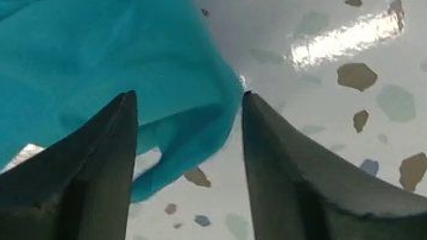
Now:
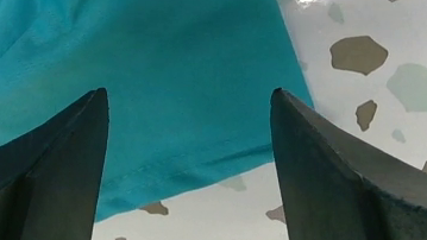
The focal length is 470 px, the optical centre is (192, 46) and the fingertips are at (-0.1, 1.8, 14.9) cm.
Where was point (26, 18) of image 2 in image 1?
[133, 35]
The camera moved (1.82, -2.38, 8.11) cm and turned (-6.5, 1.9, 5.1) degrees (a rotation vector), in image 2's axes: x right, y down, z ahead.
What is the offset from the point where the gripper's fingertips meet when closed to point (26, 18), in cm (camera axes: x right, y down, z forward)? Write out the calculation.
Match in image 1: (133, 35)
Lens distortion: small
Corrected for the turn = (133, 35) rotated by (6.5, -1.9, -5.1) degrees = (113, -13)
Disparity in x = 113 - 26 = 87 px
Pixels from centre = 113 - 192 = -79 px
Depth = (focal length * move right - pixels from centre * move ahead) / disparity = (470 * 1.82 - (-79) * 8.11) / 87 = (855.4 - (-640.69)) / 87 = 1496.09 / 87 = 17.2 cm
Right of the camera = (x - centre x) * depth / focal length = (26 - 192) * 17.2 / 470 = -6.1 cm
Down from the camera = (y - centre y) * depth / focal length = (18 - 46) * 17.2 / 470 = -1.0 cm
From the fingertips = (right, down, depth) - fingertips = (-6.1, -1.0, 17.2) - (-0.1, 1.8, 14.9) = (-6.0, -2.8, 2.3) cm
Between the fingers? no
